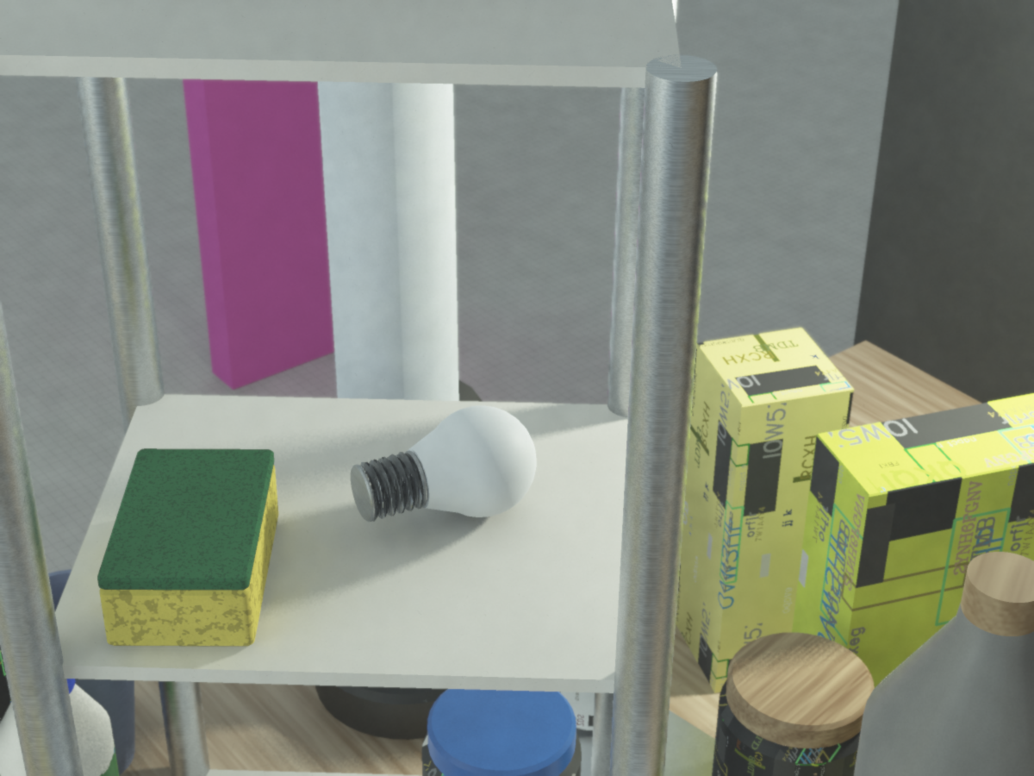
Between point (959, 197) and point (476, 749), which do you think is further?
point (959, 197)

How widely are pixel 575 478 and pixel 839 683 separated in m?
0.18

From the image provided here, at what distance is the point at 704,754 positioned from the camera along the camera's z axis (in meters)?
0.99

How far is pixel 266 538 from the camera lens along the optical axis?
0.71 meters

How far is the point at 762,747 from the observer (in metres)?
0.83

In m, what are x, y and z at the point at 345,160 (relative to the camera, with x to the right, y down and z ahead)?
(-0.083, -0.110, 0.832)

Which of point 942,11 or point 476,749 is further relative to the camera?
point 942,11

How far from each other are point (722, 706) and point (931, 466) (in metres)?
0.16

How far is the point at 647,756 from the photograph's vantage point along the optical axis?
0.67 metres

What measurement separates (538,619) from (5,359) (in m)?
0.23

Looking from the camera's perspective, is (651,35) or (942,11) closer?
(651,35)

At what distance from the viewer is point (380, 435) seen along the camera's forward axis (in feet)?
2.65

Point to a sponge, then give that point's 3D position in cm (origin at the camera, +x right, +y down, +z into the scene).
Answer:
(190, 548), at (-12.8, 6.3, 67.5)

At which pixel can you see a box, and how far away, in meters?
(750, 487), 0.957 meters

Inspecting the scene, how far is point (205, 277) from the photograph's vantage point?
8.849ft

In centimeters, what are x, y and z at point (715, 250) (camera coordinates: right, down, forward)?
(36.7, -25.4, 318.4)

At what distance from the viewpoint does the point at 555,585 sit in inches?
28.11

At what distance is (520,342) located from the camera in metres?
2.90

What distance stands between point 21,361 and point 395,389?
2.08 meters
